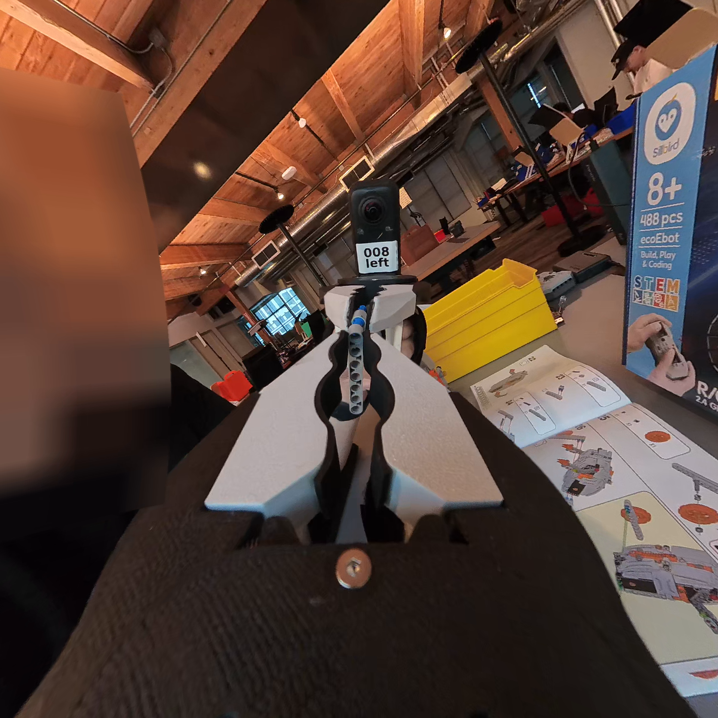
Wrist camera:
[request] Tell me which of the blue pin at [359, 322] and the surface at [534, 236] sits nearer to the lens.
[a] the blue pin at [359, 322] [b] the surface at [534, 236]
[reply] a
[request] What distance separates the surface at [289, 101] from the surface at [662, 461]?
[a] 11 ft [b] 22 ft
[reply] a
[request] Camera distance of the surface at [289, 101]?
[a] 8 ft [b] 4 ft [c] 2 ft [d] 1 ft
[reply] a
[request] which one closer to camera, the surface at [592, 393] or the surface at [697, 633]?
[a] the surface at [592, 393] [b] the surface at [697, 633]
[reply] b
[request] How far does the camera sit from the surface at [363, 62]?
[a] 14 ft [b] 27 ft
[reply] a
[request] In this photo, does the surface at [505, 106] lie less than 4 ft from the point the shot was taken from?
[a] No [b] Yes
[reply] a
